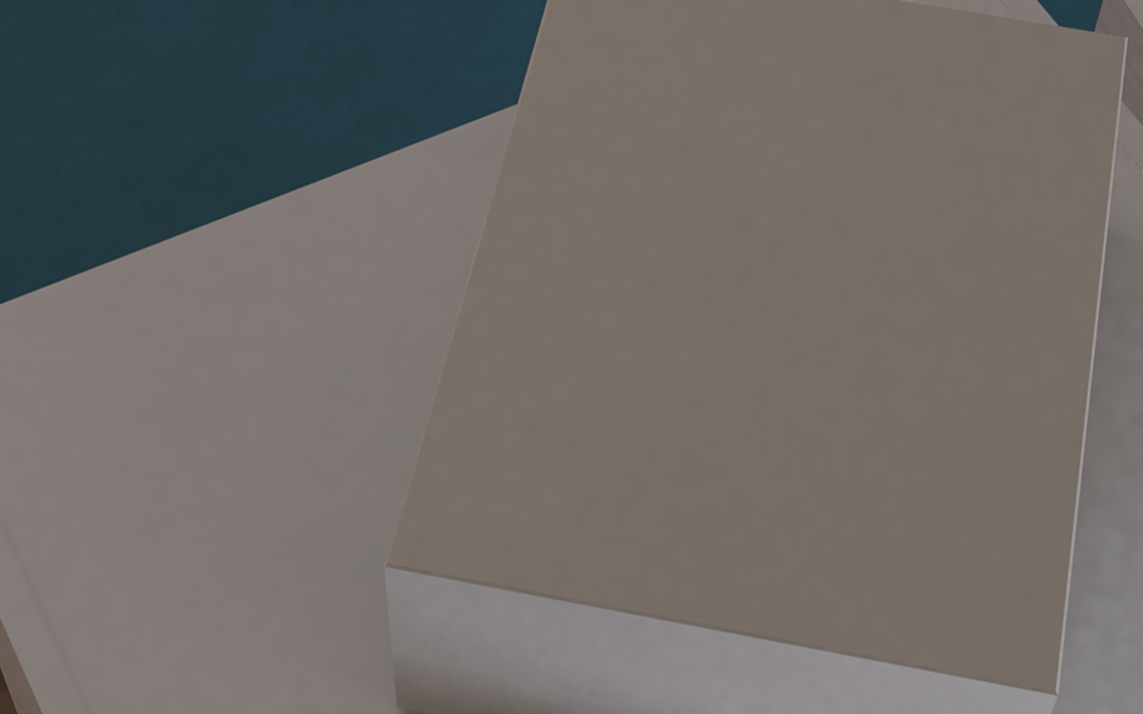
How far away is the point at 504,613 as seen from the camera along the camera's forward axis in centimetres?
62.7

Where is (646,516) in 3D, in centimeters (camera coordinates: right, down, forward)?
(1.9, 4.1, 62.8)

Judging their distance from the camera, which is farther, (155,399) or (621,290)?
(155,399)

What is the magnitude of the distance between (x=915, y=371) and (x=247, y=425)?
20.6 centimetres

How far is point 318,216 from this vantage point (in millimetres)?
782

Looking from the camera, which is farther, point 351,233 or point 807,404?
point 351,233

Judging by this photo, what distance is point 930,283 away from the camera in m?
0.67

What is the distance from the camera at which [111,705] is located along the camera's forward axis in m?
0.68

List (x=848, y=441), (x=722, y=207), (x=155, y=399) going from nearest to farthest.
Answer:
(x=848, y=441)
(x=722, y=207)
(x=155, y=399)

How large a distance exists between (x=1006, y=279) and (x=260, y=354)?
0.751 feet

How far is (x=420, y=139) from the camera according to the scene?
260.9 cm

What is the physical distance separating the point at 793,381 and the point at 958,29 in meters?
0.14

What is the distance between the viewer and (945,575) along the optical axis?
0.62m

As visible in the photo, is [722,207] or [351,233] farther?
[351,233]

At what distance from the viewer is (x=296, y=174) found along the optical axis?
257.9cm

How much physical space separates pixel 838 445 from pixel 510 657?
0.10 meters

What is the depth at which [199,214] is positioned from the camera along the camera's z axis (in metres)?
2.55

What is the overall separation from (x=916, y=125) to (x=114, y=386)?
0.25 m

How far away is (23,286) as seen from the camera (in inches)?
98.10

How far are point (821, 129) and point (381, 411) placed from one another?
0.514 feet

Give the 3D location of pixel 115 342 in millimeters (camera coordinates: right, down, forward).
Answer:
(-139, -4, 753)

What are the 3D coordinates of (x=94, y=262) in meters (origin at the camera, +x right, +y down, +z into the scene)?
(-0.486, -0.096, 2.510)

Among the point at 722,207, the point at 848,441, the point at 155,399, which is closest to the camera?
the point at 848,441
